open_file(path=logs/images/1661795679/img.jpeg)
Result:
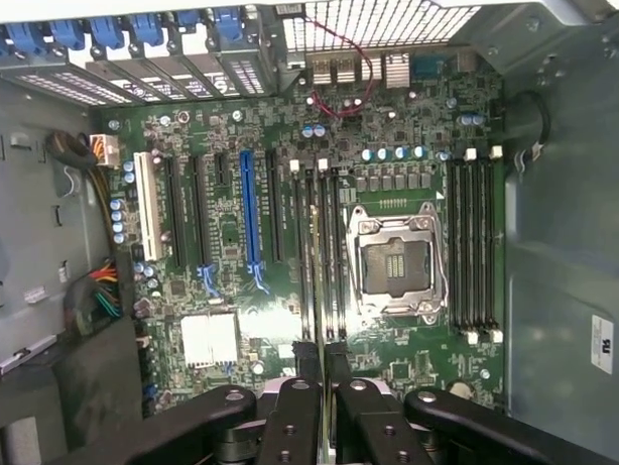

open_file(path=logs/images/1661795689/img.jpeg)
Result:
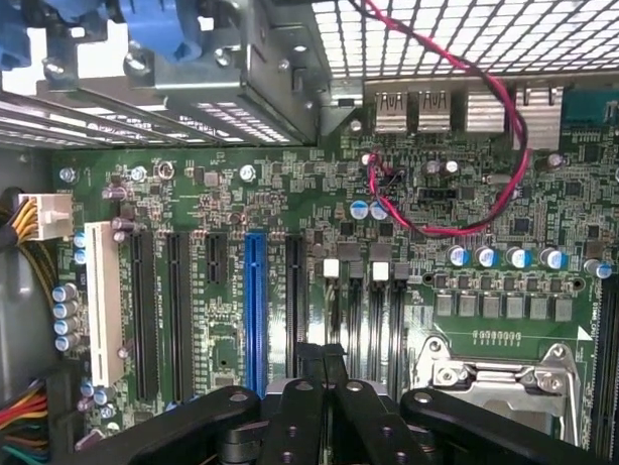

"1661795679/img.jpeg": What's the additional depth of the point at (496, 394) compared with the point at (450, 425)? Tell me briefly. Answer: The gap is 25.5 cm.
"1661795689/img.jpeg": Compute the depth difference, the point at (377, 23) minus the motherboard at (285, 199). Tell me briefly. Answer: Close to -9.5 cm.
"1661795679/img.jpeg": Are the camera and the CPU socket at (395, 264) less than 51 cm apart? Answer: yes
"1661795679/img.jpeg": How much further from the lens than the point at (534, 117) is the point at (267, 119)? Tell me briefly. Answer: Depth difference is 4.3 cm.
